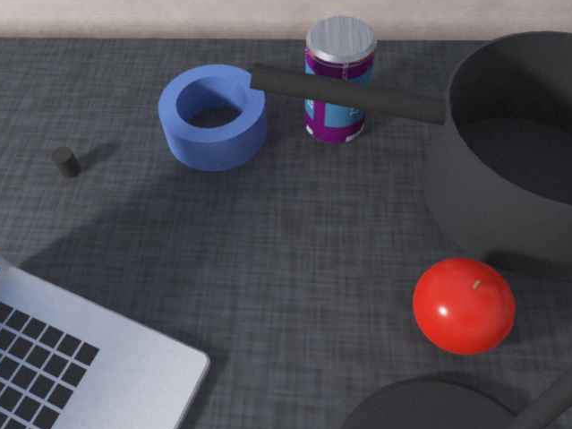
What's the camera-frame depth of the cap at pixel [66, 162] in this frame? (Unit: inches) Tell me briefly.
I'd say 21.1 inches.
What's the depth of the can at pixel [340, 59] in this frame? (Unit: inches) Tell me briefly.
I'd say 18.6 inches.
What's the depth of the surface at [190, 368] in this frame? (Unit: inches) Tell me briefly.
I'd say 17.1 inches.
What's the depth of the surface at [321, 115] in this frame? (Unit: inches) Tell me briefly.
I'd say 21.2 inches.
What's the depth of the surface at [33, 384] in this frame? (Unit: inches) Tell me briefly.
I'd say 16.9 inches.
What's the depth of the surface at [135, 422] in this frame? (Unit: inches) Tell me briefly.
I'd say 16.3 inches.
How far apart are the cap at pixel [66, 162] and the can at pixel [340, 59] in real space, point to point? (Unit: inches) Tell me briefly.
That's roughly 11.8 inches.
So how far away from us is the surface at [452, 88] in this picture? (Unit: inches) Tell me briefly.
Its depth is about 19.2 inches.
